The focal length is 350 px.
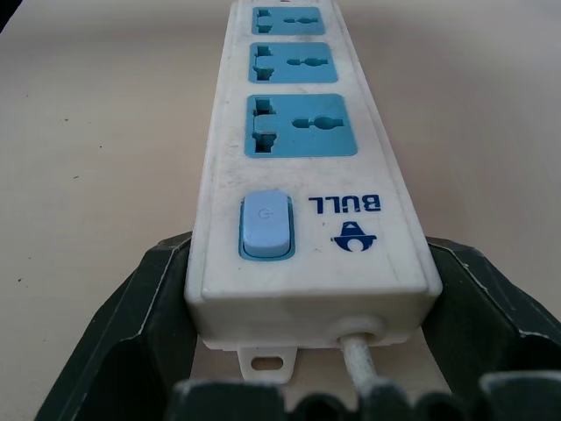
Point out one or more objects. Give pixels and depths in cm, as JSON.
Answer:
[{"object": "strip", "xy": [303, 149], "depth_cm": 9.6}]

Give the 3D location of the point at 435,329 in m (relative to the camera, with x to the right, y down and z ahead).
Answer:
(0.035, 0.026, 0.076)

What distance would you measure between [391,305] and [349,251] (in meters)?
0.014

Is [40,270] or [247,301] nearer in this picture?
[247,301]

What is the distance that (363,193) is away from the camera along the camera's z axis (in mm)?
85

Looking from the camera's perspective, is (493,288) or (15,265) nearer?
(493,288)

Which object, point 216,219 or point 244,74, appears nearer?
point 216,219

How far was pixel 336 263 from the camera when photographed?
0.072 meters

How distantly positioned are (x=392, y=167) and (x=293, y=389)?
2.73 inches

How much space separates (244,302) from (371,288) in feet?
0.083

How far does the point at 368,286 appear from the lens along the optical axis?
6.9 centimetres

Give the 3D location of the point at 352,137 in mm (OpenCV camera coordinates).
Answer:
(22, -21, 99)

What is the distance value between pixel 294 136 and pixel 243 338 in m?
0.056

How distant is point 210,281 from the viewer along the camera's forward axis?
0.228 feet

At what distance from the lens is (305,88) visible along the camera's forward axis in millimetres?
116

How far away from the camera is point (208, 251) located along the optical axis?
7.4 centimetres

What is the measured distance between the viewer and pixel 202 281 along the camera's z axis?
7.0cm

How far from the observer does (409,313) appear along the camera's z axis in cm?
7.4
